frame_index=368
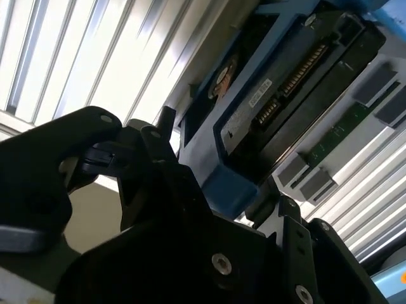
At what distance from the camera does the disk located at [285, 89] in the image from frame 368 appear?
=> 3.7 inches
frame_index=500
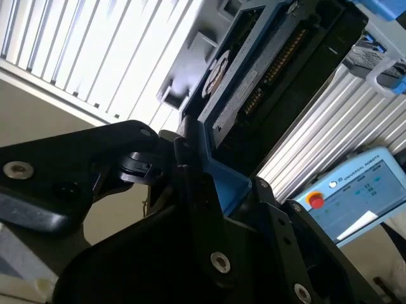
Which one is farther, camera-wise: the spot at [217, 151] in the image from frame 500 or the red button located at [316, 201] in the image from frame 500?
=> the red button located at [316, 201] in the image from frame 500
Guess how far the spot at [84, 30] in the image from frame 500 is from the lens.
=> 15.8 inches
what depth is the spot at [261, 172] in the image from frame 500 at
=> 21.7 inches
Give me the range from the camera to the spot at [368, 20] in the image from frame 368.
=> 3.1 inches
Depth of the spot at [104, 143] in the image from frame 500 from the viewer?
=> 3.5 inches
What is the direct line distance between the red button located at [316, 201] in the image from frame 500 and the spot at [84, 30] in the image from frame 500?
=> 21.3 inches
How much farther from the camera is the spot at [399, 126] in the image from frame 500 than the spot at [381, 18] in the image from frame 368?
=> 17.5 inches
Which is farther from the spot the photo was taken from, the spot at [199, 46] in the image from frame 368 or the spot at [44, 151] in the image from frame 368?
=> the spot at [199, 46] in the image from frame 368
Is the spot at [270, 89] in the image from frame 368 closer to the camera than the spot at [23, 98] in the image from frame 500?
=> yes
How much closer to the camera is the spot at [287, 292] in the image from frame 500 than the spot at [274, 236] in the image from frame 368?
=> 1.1 inches
